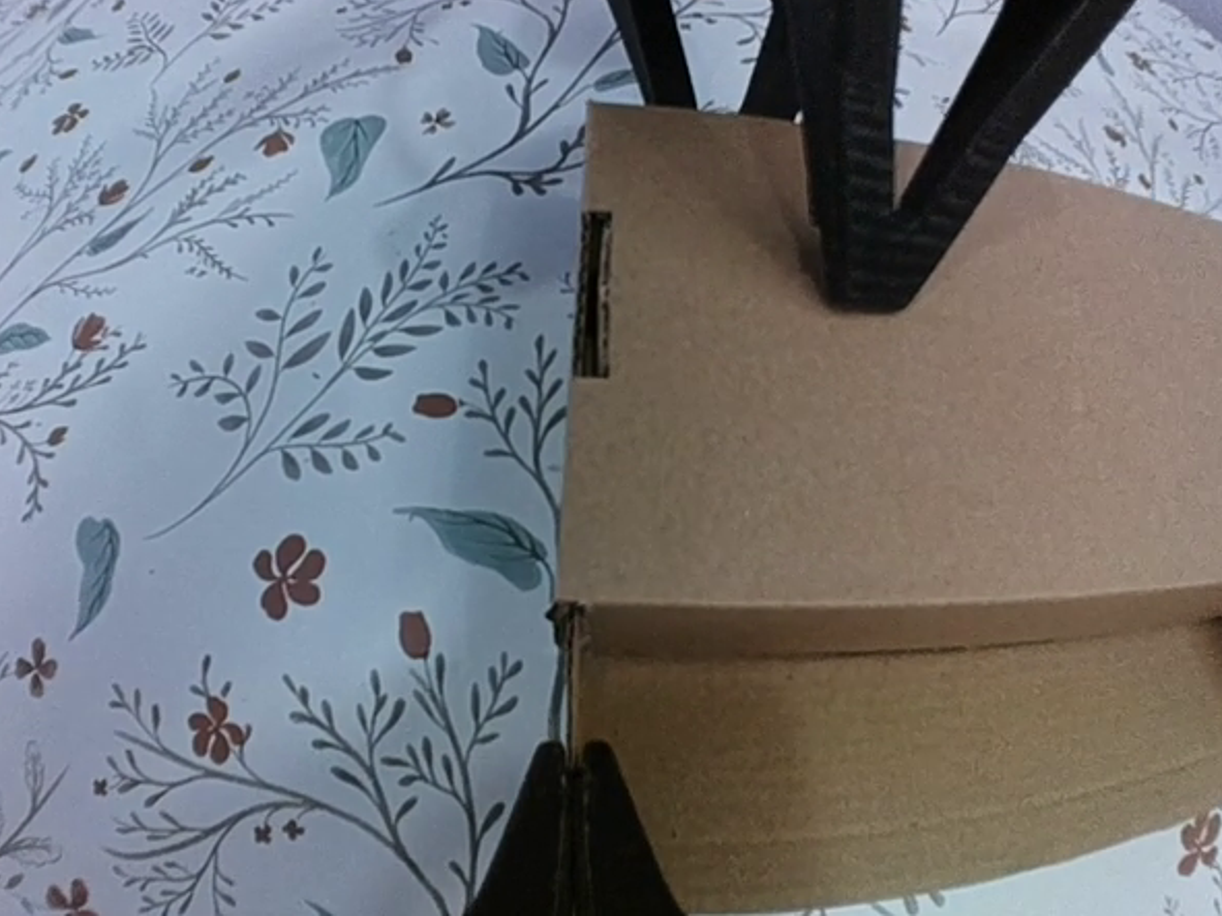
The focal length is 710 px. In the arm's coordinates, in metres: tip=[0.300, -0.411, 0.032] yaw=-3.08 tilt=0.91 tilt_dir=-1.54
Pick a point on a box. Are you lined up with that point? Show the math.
Box: pixel (896, 569)
Where the gripper would land if it went straight down: (569, 766)
Offset right in the image ≈ 0.043 m
Offset up in the image ≈ 0.025 m
Image right, in the arm's axes = (cos(yaw), sin(yaw)) = (cos(-3.08), sin(-3.08)) = (-0.998, -0.062)
Image up, in the arm's axes = (-sin(yaw), cos(yaw)) = (0.062, -0.998)
Move = offset right * image right + offset up * image up = 0.043 * (-0.998, -0.062) + 0.025 * (0.062, -0.998) = (-0.041, -0.028) m
New position = tip + move = (0.300, -0.411) + (-0.041, -0.028) = (0.259, -0.439) m
Length of the move = sqrt((-0.041)^2 + (-0.028)^2) = 0.050 m
Lined up (within 0.02 m)? 0.050 >= 0.02, so no
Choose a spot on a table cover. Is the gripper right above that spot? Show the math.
Table cover: pixel (249, 172)
Where the gripper would land if it went straight down: (569, 766)
Offset right in the image ≈ -0.094 m
Offset up in the image ≈ 0.149 m
Image right, in the arm's axes = (cos(yaw), sin(yaw)) = (cos(-3.08), sin(-3.08)) = (-0.998, -0.062)
Image up, in the arm's axes = (-sin(yaw), cos(yaw)) = (0.062, -0.998)
Move = offset right * image right + offset up * image up = -0.094 * (-0.998, -0.062) + 0.149 * (0.062, -0.998) = (0.103, -0.143) m
New position = tip + move = (0.300, -0.411) + (0.103, -0.143) = (0.403, -0.554) m
Length of the move = sqrt(0.103^2 + (-0.143)^2) = 0.176 m
Lined up (within 0.02 m)? 0.176 >= 0.02, so no
